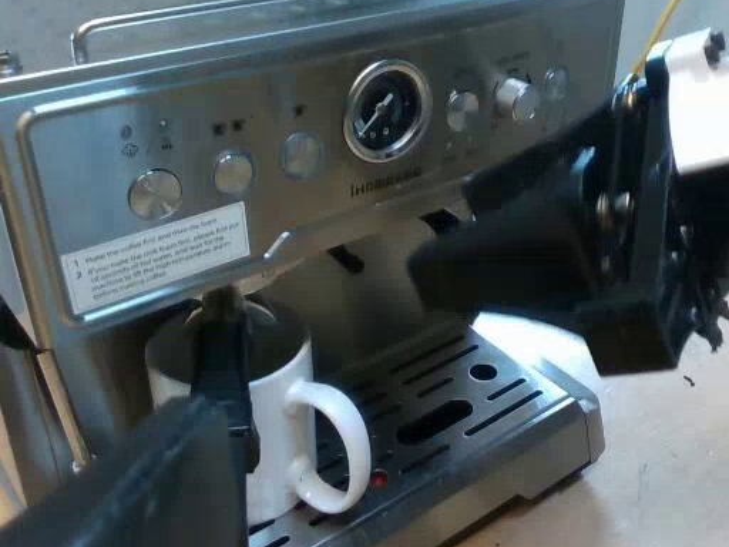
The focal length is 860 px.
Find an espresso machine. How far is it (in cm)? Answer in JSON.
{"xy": [261, 86], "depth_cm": 31.9}
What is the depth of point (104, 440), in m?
0.463
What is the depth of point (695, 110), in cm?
22.8
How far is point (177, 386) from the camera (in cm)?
41.0
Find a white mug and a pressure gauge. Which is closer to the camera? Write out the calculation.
White mug: pixel (286, 395), depth ≈ 42.5 cm
Pressure gauge: pixel (387, 114), depth ≈ 37.2 cm
Compare the depths: 37.2 < 42.5
Closer: pressure gauge
